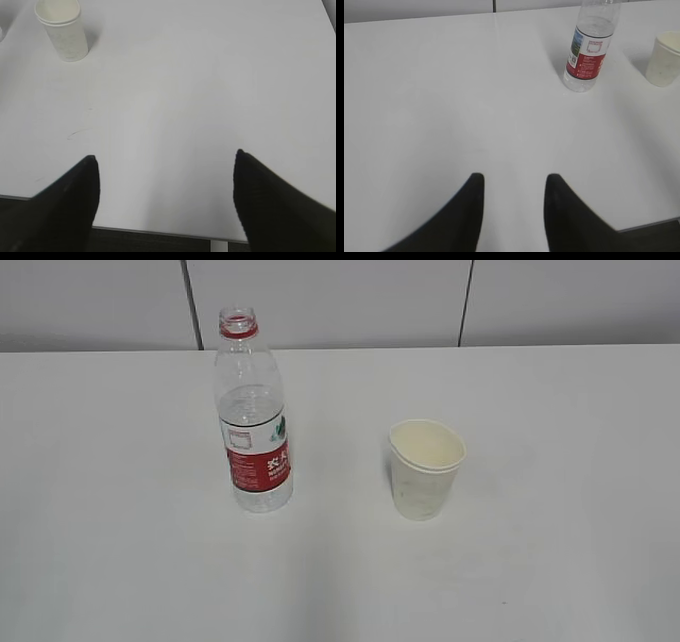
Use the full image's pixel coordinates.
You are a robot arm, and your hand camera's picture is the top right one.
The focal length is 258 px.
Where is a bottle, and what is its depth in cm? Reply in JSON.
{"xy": [587, 50], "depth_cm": 41.7}
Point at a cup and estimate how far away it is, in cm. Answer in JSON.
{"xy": [664, 57], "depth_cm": 46.1}
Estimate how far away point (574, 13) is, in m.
0.682
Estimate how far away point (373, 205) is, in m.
0.343
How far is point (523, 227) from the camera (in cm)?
32.6
